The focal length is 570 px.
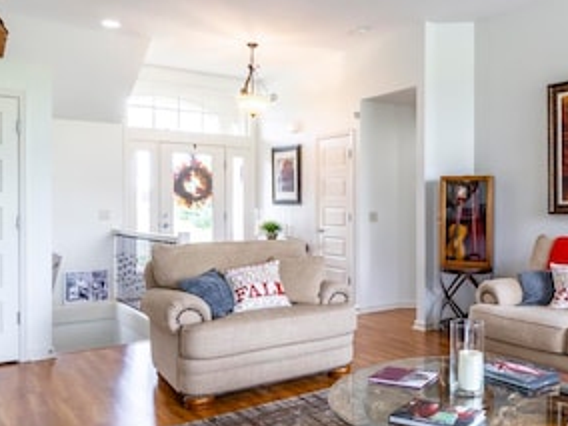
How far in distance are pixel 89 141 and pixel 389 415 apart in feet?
21.0

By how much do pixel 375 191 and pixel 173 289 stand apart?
2972 mm

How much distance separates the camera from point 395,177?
6.40m

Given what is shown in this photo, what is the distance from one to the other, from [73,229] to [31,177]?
2905mm

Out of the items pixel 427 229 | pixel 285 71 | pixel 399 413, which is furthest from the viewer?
pixel 285 71

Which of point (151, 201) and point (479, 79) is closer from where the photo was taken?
point (479, 79)

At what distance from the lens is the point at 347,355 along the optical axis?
3918 mm

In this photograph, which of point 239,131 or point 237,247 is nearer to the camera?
point 237,247

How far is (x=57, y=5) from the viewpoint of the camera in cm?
524

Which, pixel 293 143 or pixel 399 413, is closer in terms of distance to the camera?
pixel 399 413

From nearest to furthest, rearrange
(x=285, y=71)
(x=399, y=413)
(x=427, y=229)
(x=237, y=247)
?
(x=399, y=413) → (x=237, y=247) → (x=427, y=229) → (x=285, y=71)

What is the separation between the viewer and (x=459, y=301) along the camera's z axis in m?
5.17

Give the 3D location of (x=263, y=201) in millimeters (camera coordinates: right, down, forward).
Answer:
(-227, -178, 8467)

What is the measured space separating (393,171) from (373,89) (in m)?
1.01

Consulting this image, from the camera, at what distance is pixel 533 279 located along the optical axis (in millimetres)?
3732

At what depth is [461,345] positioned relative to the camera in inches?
88.1

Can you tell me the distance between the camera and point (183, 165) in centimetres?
830

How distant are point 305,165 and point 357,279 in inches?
71.1

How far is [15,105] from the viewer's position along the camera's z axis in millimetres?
4805

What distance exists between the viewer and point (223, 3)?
4842 millimetres

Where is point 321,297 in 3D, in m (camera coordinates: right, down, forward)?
(0.29, 0.59, 4.08)

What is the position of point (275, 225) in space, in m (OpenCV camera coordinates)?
(-0.05, 0.14, 7.13)

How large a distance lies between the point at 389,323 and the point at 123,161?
13.7ft
